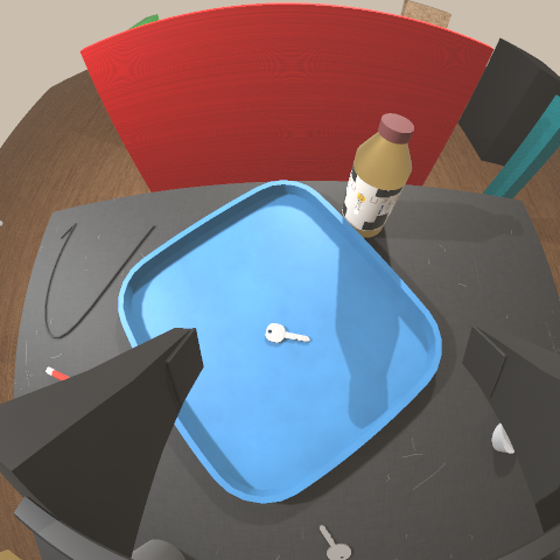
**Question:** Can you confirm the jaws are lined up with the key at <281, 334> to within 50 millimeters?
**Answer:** no

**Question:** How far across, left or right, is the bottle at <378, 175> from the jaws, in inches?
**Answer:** That's 2.0 inches right.

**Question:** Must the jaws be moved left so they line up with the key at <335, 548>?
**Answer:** no

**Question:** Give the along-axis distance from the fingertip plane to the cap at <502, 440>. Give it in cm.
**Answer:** 7.5 centimeters or so.

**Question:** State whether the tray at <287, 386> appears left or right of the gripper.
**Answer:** Should be left.

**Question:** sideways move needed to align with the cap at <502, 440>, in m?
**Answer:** Estimate: 0.212 meters right.

